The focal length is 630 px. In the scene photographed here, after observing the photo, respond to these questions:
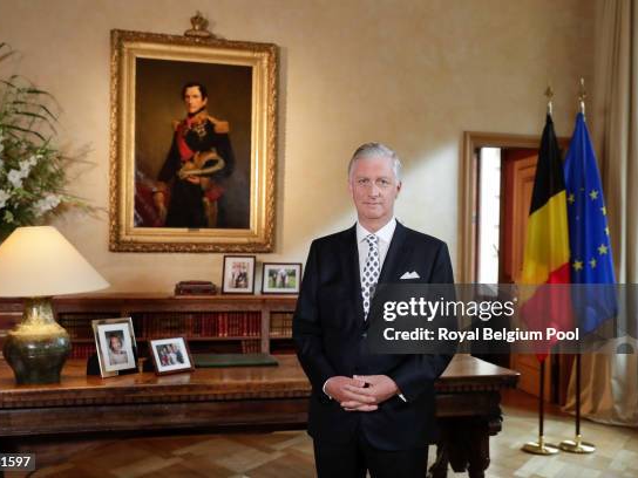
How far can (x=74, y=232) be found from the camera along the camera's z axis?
15.9ft

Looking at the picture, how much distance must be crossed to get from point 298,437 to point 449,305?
9.89 ft

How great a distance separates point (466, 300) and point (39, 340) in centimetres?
420

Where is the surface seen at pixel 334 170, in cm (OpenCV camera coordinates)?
(13, -58, 530)

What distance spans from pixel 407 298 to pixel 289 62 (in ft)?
12.4

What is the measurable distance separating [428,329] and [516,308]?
369 centimetres

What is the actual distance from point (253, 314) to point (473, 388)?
2.47 meters

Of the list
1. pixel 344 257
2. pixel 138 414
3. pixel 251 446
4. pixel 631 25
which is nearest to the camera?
pixel 344 257

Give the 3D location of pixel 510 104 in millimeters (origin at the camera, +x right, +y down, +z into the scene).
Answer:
(1712, -1199, 5645)

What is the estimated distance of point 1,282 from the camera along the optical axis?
237 centimetres

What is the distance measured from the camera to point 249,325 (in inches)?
189

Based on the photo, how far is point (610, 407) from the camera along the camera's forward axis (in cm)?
504

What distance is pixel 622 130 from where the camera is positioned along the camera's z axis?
511 cm

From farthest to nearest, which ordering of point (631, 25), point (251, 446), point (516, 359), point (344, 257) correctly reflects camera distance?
1. point (516, 359)
2. point (631, 25)
3. point (251, 446)
4. point (344, 257)

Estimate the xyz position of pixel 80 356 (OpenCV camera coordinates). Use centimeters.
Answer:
(-173, 85, 451)

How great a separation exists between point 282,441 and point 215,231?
1717 mm

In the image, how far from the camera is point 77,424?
2338mm

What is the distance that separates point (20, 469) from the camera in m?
2.25

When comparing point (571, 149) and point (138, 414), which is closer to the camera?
point (138, 414)

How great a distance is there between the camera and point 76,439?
249 centimetres

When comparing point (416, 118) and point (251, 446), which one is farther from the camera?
point (416, 118)

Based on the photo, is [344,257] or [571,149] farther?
[571,149]

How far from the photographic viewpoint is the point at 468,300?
5.86m
